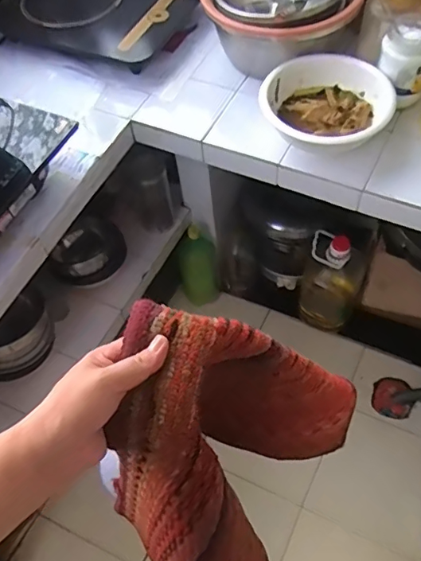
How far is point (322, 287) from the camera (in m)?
1.29
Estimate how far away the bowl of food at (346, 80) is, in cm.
87.6
